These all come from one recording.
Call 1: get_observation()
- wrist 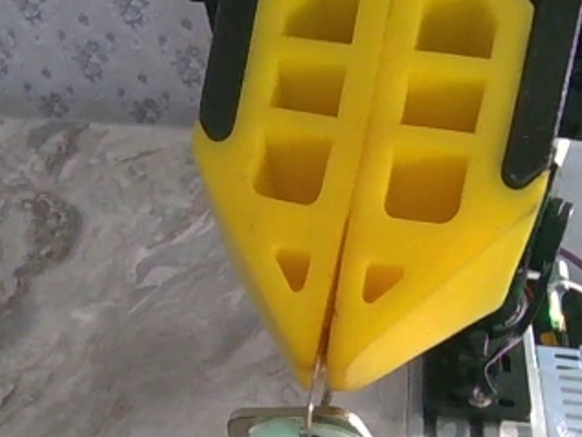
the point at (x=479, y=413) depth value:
46.1cm
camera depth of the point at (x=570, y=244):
60.8cm
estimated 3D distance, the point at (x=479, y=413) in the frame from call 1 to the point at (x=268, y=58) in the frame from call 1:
40.5cm
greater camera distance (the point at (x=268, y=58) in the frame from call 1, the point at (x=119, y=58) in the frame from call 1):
the point at (x=119, y=58) in the frame from call 1
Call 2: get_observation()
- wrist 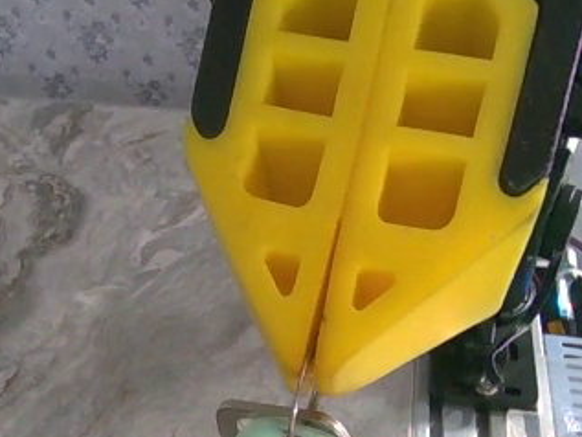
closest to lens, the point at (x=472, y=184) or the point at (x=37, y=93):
the point at (x=472, y=184)
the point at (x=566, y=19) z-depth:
9.8cm
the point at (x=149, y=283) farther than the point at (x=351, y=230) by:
45.2cm
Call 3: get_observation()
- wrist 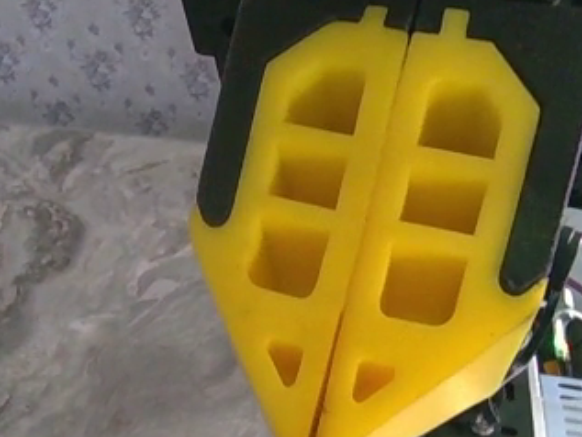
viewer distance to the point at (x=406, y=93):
10.5cm
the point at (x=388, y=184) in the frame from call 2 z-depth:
10.4cm
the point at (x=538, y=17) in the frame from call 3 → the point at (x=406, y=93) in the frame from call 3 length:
2.1cm
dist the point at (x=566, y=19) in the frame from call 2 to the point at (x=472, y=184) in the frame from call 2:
2.4cm
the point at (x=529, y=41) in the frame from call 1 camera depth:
10.1cm
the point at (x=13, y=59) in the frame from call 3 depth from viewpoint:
83.3cm
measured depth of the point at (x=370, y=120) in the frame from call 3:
10.5cm
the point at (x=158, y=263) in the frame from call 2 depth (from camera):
57.1cm
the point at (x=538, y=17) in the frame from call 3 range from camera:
10.5cm
